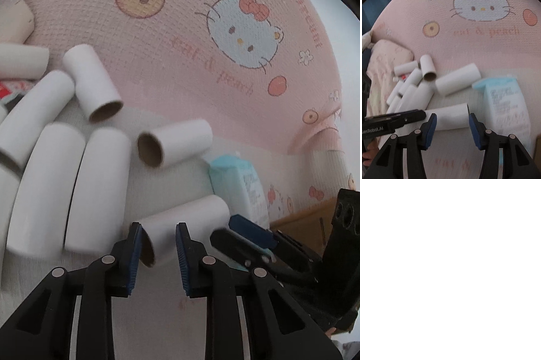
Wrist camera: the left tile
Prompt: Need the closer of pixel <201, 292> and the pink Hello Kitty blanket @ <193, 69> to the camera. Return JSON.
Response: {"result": "pixel <201, 292>"}

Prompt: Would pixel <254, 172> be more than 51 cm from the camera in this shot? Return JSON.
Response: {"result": false}

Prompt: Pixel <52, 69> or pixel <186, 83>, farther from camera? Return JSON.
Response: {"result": "pixel <186, 83>"}

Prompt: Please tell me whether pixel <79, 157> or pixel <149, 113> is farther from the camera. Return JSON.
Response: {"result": "pixel <149, 113>"}

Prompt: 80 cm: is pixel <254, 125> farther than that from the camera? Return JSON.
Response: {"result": false}

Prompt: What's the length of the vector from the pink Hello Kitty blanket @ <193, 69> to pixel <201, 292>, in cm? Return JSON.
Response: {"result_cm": 30.3}

